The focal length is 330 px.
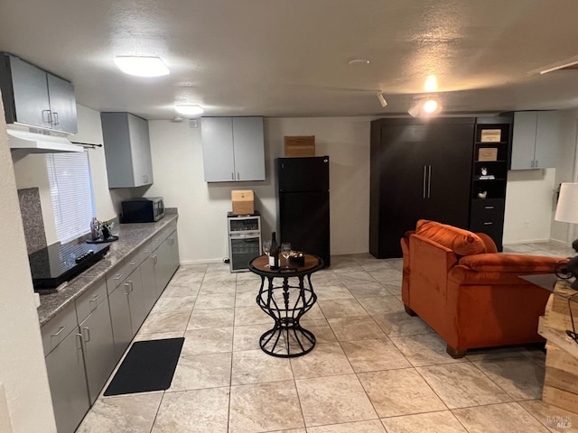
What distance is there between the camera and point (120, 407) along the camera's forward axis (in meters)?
2.28

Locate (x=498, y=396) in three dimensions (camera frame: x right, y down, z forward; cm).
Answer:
(143, 123, 227)

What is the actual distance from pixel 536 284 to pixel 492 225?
360cm

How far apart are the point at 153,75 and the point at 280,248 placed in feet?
5.69

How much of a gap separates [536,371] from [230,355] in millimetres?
2388

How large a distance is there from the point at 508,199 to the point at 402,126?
2635 millimetres

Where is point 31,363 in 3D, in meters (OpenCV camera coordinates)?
(-0.54, 0.31, 0.70)

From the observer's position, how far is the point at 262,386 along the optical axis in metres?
2.44

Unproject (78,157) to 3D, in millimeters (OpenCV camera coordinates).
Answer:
(-2302, -646, 3627)

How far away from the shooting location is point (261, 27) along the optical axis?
1691mm

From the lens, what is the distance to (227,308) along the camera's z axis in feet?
12.3

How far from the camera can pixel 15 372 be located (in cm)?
66

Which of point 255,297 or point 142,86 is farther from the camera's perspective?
point 255,297

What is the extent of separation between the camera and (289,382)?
8.15 ft

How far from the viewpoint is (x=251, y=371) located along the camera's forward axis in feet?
8.61

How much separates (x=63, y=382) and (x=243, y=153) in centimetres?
358

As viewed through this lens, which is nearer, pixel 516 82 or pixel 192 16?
pixel 192 16

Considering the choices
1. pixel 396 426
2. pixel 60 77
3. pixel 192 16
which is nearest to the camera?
pixel 192 16

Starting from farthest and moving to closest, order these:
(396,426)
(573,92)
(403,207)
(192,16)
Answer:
(403,207)
(573,92)
(396,426)
(192,16)

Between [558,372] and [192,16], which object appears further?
[558,372]

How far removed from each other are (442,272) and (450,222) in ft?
9.68

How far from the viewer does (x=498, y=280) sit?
2.52 meters

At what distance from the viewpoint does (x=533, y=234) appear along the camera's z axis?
19.9ft
